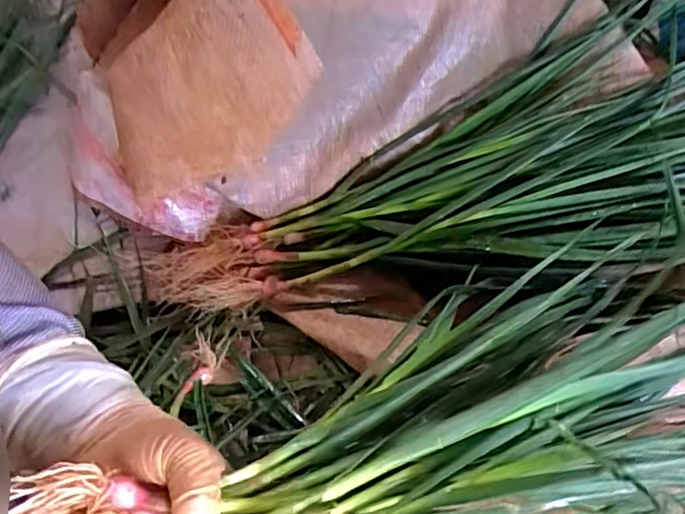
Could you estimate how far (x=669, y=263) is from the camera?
50.0 cm

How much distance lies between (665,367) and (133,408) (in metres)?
0.342

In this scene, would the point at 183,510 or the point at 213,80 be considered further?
the point at 213,80

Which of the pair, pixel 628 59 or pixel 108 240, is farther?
pixel 108 240

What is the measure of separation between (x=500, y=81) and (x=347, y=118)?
0.163m

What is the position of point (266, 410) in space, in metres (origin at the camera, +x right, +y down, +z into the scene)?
(-0.069, 0.144, 0.544)

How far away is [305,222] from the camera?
62.3cm

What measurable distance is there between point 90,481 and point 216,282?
35.5 centimetres

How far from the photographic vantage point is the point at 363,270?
60.1cm

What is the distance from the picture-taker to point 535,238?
0.545 metres

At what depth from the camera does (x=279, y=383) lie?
0.570 m

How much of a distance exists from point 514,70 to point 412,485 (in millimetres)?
455

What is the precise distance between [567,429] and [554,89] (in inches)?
14.60

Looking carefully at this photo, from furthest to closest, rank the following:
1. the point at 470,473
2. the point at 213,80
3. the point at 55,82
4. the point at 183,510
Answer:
the point at 55,82, the point at 213,80, the point at 470,473, the point at 183,510

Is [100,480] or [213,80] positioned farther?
[213,80]

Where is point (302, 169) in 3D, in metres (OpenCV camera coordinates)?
(-0.039, -0.090, 0.626)

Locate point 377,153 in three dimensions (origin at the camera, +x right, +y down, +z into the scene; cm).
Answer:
(3.9, -10.7, 62.1)

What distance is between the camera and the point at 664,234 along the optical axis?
503 millimetres

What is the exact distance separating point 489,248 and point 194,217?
298 mm

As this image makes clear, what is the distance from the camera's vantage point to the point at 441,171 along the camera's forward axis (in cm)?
59.4

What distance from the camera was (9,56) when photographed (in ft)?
2.442

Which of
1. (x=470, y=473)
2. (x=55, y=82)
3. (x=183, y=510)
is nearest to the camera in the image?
(x=183, y=510)

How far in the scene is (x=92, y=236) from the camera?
641mm
